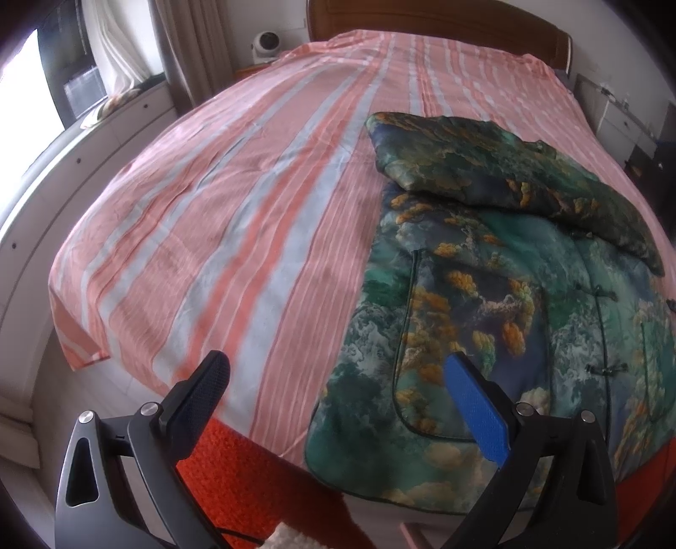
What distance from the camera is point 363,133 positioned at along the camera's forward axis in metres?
0.365

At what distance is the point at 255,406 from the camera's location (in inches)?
6.55

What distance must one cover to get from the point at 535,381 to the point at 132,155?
2151 millimetres

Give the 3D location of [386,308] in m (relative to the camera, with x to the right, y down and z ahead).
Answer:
(0.034, 0.019, 0.176)

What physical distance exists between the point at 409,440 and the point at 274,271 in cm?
17.3

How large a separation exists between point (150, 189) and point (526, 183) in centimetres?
50.7

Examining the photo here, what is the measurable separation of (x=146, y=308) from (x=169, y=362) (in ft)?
0.219

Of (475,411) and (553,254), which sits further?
(553,254)

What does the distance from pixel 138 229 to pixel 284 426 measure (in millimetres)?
293

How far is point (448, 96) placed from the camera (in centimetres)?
54.6

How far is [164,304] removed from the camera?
0.681ft

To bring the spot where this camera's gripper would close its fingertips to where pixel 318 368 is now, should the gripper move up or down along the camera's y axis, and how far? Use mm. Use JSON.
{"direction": "down", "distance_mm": 29}

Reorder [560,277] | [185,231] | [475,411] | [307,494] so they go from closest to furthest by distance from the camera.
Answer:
1. [475,411]
2. [307,494]
3. [560,277]
4. [185,231]

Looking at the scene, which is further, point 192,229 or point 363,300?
point 192,229

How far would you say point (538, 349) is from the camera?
0.152 m

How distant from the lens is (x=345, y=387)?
0.495ft

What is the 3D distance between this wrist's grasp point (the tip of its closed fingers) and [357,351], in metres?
0.036

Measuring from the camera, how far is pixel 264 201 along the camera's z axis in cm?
27.9

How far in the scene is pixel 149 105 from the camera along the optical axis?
1242mm

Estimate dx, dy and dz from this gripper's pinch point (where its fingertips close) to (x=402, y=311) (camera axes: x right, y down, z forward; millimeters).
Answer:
(45, -13, 43)

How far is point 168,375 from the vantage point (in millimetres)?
172

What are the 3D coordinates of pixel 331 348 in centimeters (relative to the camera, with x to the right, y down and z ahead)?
(-0.4, 5.0, 18.8)

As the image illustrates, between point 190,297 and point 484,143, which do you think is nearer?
point 190,297

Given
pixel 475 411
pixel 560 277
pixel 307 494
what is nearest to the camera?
pixel 475 411

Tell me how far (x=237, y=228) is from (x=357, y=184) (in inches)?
5.66

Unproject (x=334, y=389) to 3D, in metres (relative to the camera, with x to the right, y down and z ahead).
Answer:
(-0.002, 0.067, 0.151)

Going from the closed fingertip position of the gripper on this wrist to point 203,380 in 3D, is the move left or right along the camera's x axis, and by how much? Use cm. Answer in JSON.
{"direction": "left", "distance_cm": 4.9}
